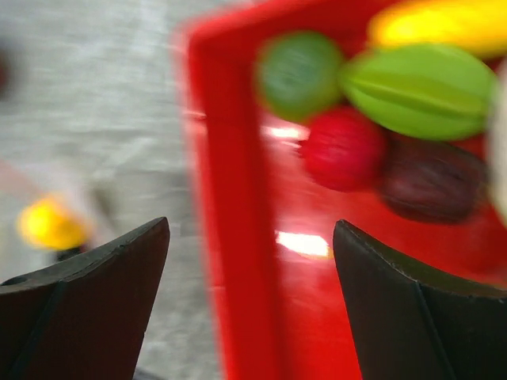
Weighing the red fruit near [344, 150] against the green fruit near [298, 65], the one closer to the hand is the red fruit.
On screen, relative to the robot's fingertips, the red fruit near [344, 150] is higher.
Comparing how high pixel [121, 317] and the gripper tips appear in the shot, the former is lower.
